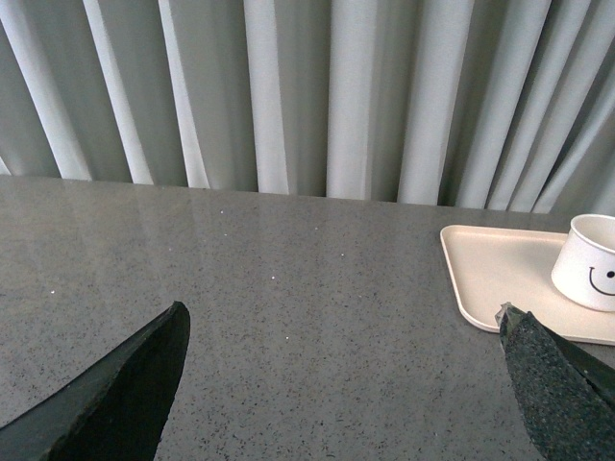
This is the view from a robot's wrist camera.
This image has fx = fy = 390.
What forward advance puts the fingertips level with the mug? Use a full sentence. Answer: Looking down the gripper's axis, the fingertips are behind the mug by 26.7 cm.
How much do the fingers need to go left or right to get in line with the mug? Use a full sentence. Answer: Seen from the wrist camera, the mug is offset from the fingertips by 29.8 cm to the right.
